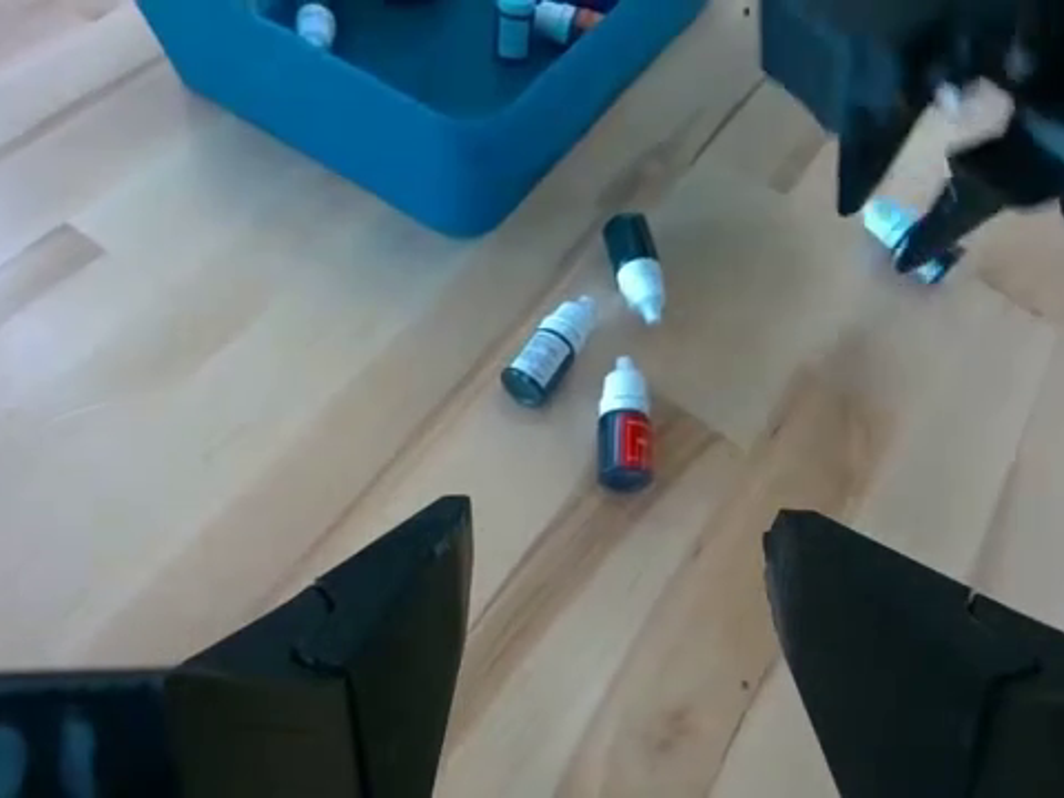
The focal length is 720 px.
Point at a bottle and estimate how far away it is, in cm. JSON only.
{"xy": [626, 424], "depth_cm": 24.9}
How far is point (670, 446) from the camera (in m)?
0.269
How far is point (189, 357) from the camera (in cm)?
26.1
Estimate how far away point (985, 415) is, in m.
0.296
